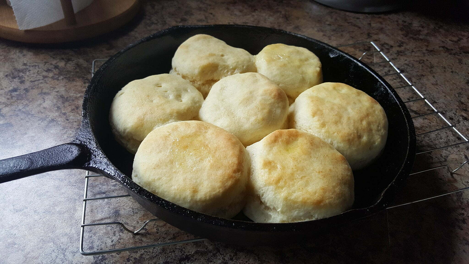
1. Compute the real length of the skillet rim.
23.9 cm.
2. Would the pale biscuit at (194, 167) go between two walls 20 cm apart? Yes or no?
yes
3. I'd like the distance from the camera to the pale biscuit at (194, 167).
The pale biscuit at (194, 167) sits about 31.7 cm away.
